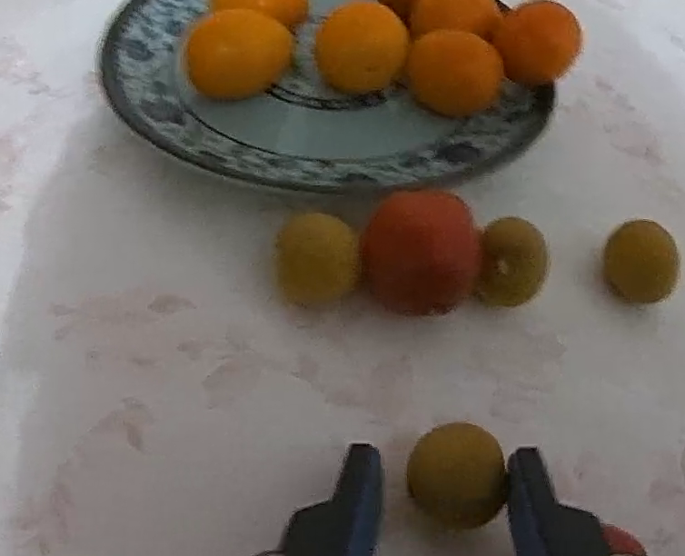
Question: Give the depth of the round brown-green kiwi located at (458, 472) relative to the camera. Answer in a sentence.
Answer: It's about 10.7 centimetres away.

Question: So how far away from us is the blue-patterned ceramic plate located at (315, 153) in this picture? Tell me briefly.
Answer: Estimated at 17.8 centimetres.

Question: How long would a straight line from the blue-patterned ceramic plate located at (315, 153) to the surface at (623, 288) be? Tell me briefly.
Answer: 10.7 centimetres or so.

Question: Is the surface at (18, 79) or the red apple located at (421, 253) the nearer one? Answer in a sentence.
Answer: That's the red apple located at (421, 253).

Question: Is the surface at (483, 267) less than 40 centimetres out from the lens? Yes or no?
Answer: Yes

